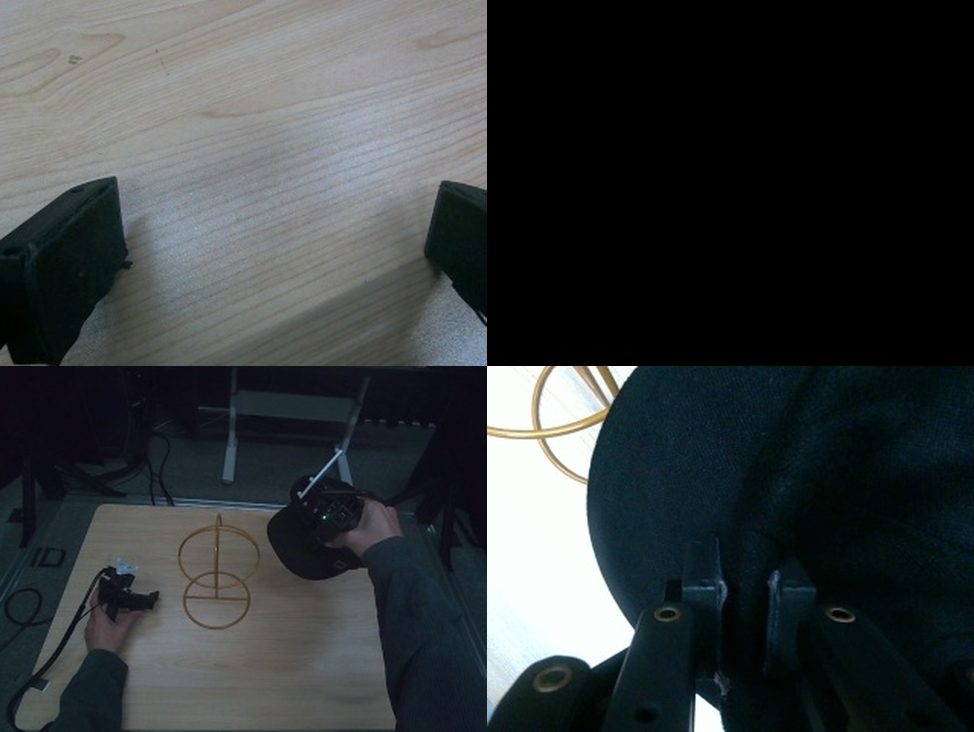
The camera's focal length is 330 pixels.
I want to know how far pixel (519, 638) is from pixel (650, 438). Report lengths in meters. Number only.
0.298
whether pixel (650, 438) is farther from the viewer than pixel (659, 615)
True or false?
true
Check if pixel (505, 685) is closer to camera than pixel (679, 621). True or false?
false
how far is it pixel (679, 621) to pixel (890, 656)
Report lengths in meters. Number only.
0.042
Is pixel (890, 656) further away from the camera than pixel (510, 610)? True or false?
false
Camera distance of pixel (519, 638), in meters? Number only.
0.320
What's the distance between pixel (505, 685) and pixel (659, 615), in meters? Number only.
0.348
